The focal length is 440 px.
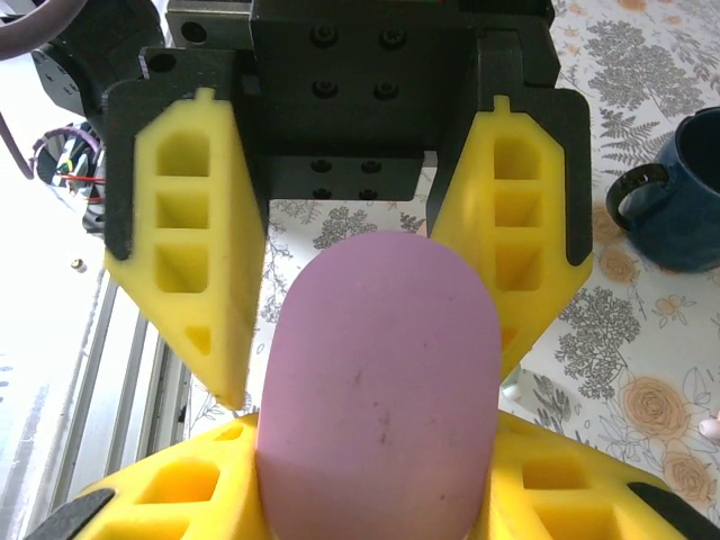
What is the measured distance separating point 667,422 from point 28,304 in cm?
46.4

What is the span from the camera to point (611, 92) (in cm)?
43.2

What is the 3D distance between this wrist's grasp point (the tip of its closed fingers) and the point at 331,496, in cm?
2.5

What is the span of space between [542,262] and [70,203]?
417mm

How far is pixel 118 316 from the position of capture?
1.077 ft

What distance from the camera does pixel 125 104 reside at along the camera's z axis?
92mm

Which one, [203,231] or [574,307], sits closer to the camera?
[203,231]

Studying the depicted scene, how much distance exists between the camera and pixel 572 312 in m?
0.319

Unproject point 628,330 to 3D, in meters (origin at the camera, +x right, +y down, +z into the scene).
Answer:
(0.189, 0.043, 0.311)

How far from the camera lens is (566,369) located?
299 mm

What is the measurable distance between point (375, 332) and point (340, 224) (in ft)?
0.966

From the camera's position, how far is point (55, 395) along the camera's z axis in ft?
0.981

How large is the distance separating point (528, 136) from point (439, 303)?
0.047 m

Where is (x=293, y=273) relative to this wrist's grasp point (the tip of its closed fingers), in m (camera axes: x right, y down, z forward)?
(-0.056, -0.032, 0.249)

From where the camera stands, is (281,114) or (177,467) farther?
(281,114)

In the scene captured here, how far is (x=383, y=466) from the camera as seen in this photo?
2.73 inches

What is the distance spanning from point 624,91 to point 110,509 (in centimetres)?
51.9

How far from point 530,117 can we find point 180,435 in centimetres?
28.4

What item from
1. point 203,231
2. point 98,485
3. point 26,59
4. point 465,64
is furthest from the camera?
point 26,59

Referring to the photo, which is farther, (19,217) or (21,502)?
(19,217)

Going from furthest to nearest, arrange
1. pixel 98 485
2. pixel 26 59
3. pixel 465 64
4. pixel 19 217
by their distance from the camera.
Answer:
pixel 26 59
pixel 19 217
pixel 465 64
pixel 98 485

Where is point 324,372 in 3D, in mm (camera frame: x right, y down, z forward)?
(-6, 17, 72)

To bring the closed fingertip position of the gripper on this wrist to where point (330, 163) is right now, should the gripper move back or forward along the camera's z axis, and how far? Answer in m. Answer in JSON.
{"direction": "forward", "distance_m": 0.042}

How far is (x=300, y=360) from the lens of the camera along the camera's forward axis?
73mm

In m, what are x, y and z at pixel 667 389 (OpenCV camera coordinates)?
(0.203, 0.080, 0.290)

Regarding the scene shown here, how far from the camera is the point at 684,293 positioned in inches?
12.72

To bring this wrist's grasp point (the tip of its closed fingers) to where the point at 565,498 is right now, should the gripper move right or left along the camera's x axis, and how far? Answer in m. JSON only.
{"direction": "right", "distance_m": 0.026}
